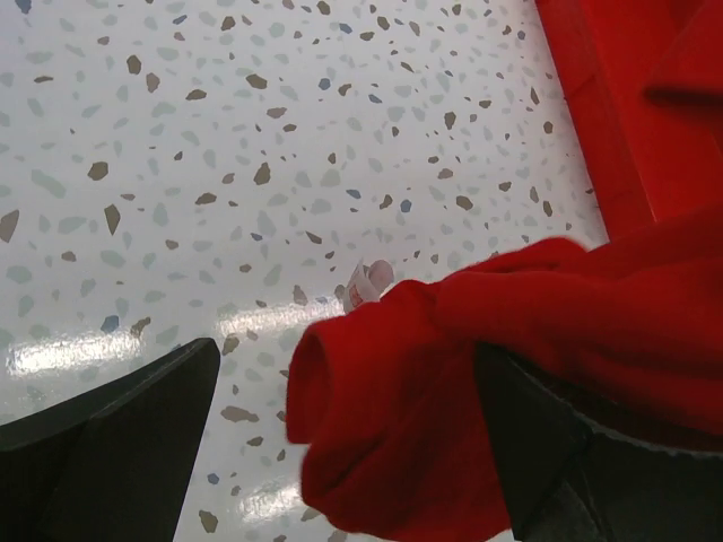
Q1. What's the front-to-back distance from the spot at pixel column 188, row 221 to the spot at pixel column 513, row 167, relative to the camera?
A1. 130 mm, approximately.

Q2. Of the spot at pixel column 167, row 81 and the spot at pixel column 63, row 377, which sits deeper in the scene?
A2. The spot at pixel column 167, row 81 is deeper.

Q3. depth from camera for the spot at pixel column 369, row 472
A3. Looks like 143 mm.

